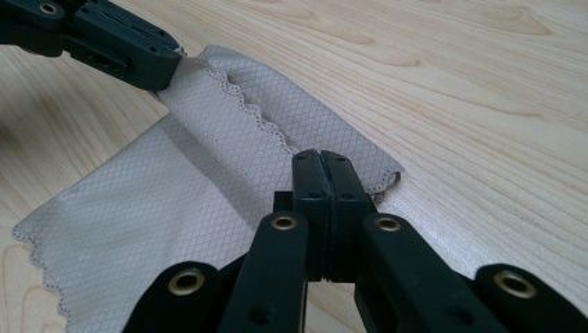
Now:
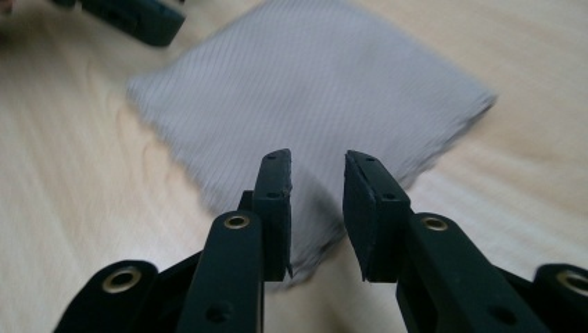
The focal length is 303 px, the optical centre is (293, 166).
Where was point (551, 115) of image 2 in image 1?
[436, 214]
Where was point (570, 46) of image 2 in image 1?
[462, 123]
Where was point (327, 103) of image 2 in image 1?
[211, 220]
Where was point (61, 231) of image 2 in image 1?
out of view
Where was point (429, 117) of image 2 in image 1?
hidden
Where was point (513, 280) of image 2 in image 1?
on the gripper
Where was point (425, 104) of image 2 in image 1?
hidden
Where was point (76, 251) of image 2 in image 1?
out of view
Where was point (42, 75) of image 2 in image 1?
out of view
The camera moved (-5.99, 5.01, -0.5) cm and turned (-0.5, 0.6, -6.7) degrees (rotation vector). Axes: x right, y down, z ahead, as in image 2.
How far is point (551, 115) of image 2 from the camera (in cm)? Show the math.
Match in image 1: (436, 214)
Lens distortion: small
Without the rotation = (436, 214) rotated by (0.5, -0.6, 6.7) degrees = (426, 227)
Disparity in x = 426 - 551 = -125 px
Pixels from centre = 426 - 293 = 133 px
Depth = (focal length * move right - pixels from centre * move ahead) / disparity = (303 * (-5.99) - 133 * (-0.5)) / (-125) = (-1814.97 - (-66.5)) / (-125) = -1748.47 / (-125) = 14.0 cm
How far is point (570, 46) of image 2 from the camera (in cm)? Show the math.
Match in image 1: (462, 123)
Lens distortion: small
Without the rotation = (462, 123) rotated by (0.5, -0.6, 6.7) degrees = (462, 140)
Disparity in x = 462 - 570 = -108 px
Pixels from centre = 462 - 293 = 169 px
Depth = (focal length * move right - pixels from centre * move ahead) / disparity = (303 * (-5.99) - 169 * (-0.5)) / (-108) = (-1814.97 - (-84.5)) / (-108) = -1730.47 / (-108) = 16.0 cm
